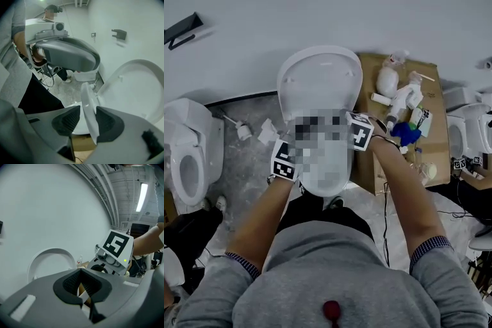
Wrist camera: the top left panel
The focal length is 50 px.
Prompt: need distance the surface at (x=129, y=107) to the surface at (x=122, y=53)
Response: I get 57.2 centimeters.

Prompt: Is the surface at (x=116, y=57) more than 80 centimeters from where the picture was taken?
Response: No

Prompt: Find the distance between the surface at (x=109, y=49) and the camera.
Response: 61.7 centimeters or so.

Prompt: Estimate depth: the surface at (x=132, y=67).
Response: The surface at (x=132, y=67) sits about 15.4 centimeters away.

